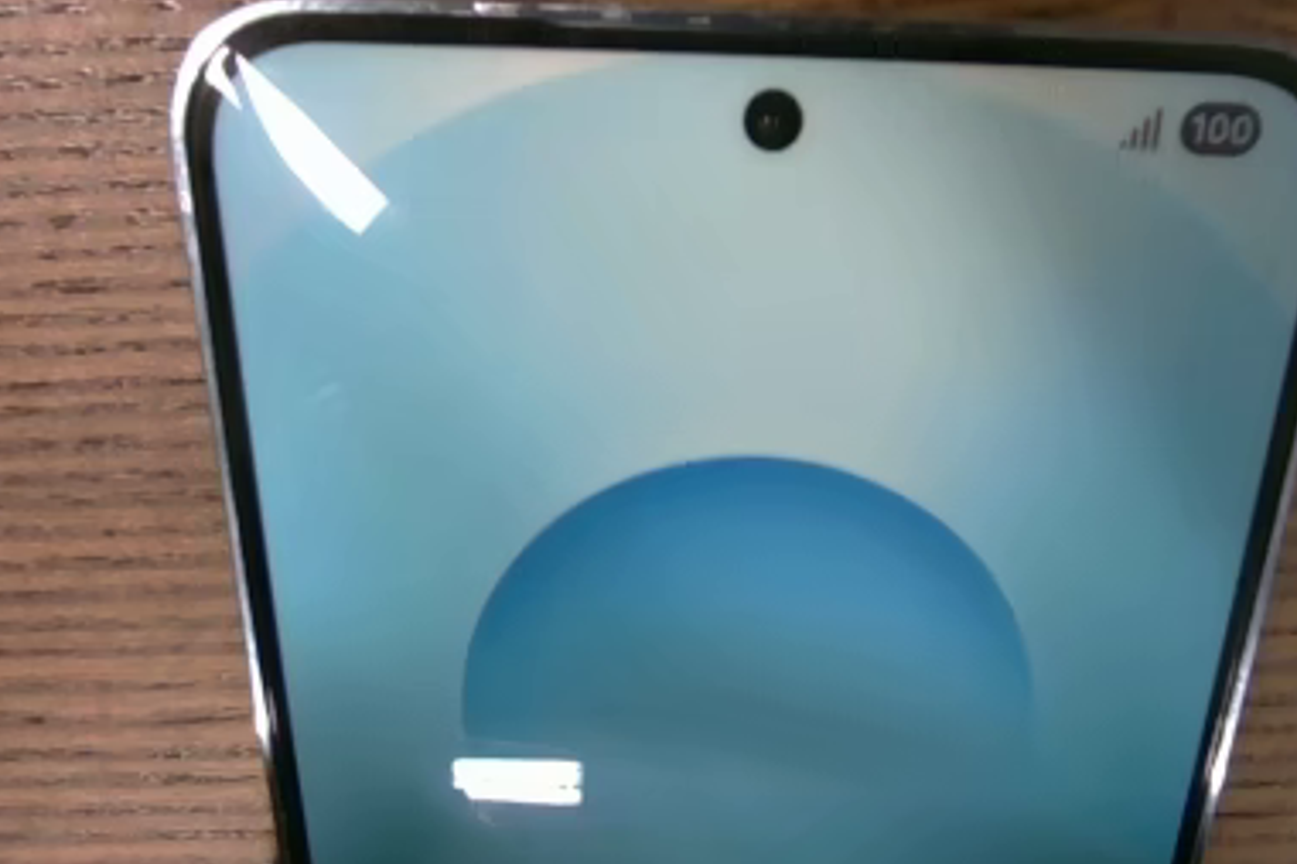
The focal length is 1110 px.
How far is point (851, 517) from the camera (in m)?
0.074
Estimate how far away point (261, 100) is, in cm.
6.5
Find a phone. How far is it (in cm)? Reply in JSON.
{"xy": [766, 332], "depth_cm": 7.0}
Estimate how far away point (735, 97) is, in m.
0.065
